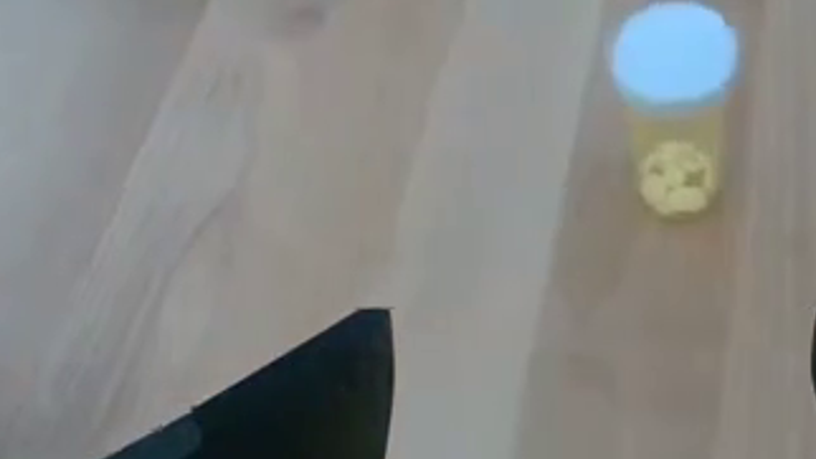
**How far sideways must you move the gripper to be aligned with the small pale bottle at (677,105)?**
Right: 1.9 cm.

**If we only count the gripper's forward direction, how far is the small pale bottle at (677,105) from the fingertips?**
6.6 cm.

